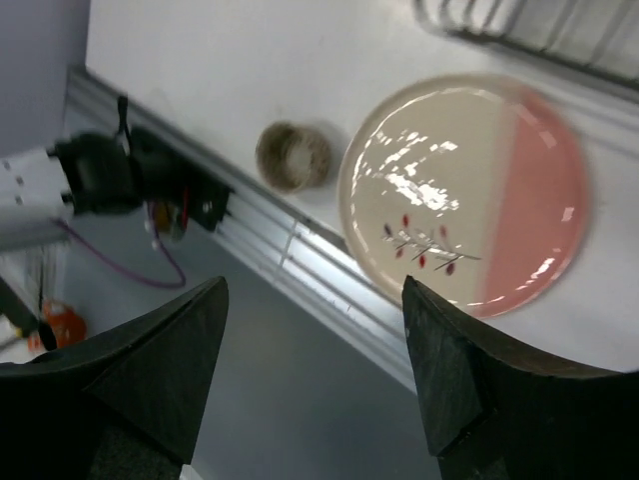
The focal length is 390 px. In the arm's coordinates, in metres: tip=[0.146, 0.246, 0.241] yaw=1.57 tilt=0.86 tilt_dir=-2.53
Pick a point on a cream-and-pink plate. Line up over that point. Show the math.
Cream-and-pink plate: at (464, 194)
Going straight down, the gripper lands at: (470, 213)
Offset right in the picture ≈ -0.006 m
Offset up in the picture ≈ 0.017 m
Picture right, in the arm's axes = (cos(yaw), sin(yaw)) = (cos(1.57), sin(1.57)) = (0.001, 1.000)
Picture up, in the arm's axes = (-sin(yaw), cos(yaw)) = (-1.000, 0.001)
Move = offset right × picture right + offset up × picture up = -0.006 × (0.001, 1.000) + 0.017 × (-1.000, 0.001) = (-0.017, -0.006) m
Goal = tip + move = (0.146, 0.246) + (-0.017, -0.006) = (0.129, 0.240) m
Distance to move = √((-0.017)² + (-0.006)²) = 0.018 m
Already lined up (within 0.02 m)? 0.018 < 0.02, so yes
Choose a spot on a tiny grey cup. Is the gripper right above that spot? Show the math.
Tiny grey cup: at (292, 152)
Going straight down, the gripper lands at: (470, 213)
Offset right in the picture ≈ -0.190 m
Offset up in the picture ≈ 0.052 m
Picture right, in the arm's axes = (cos(yaw), sin(yaw)) = (cos(1.57), sin(1.57)) = (0.001, 1.000)
Picture up, in the arm's axes = (-sin(yaw), cos(yaw)) = (-1.000, 0.001)
Move = offset right × picture right + offset up × picture up = -0.190 × (0.001, 1.000) + 0.052 × (-1.000, 0.001) = (-0.052, -0.190) m
Goal = tip + move = (0.146, 0.246) + (-0.052, -0.190) = (0.094, 0.056) m
Distance to move = √((-0.052)² + (-0.190)²) = 0.197 m
Lined up (within 0.02 m)? 0.197 ≥ 0.02, so no
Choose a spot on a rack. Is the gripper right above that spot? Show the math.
Rack: at (584, 37)
Going straight down, the gripper lands at: (470, 213)
Offset right in the picture ≈ 0.068 m
Offset up in the picture ≈ 0.130 m
Picture right, in the arm's axes = (cos(yaw), sin(yaw)) = (cos(1.57), sin(1.57)) = (0.001, 1.000)
Picture up, in the arm's axes = (-sin(yaw), cos(yaw)) = (-1.000, 0.001)
Move = offset right × picture right + offset up × picture up = 0.068 × (0.001, 1.000) + 0.130 × (-1.000, 0.001) = (-0.130, 0.068) m
Goal = tip + move = (0.146, 0.246) + (-0.130, 0.068) = (0.016, 0.314) m
Distance to move = √((-0.130)² + 0.068²) = 0.147 m
Lined up (within 0.02 m)? 0.147 ≥ 0.02, so no
